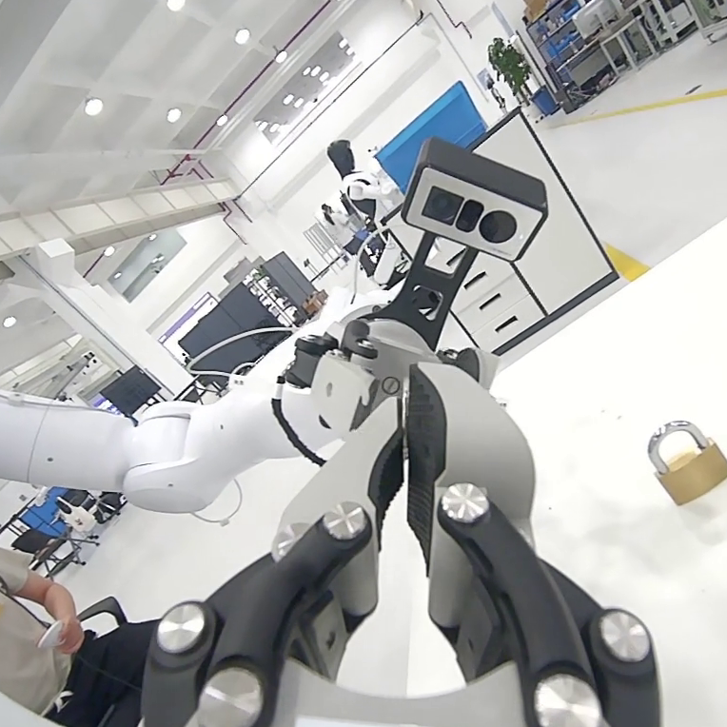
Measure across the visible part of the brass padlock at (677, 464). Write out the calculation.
Actual size ~ 4.2 cm
Opposite edges: (657, 479), (711, 441)
Apparent size = sqrt((711 - 657)**2 + (479 - 441)**2) = 66 px
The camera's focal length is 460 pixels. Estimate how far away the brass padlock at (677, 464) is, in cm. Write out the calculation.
Distance = focal length * actual size / apparent size = 460 * 4.2 / 66 = 29.3 cm
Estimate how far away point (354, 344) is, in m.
0.21
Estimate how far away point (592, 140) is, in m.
4.56
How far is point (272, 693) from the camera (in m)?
0.06
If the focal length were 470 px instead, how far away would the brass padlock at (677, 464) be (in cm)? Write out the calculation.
Distance = focal length * actual size / apparent size = 470 * 4.2 / 66 = 29.9 cm
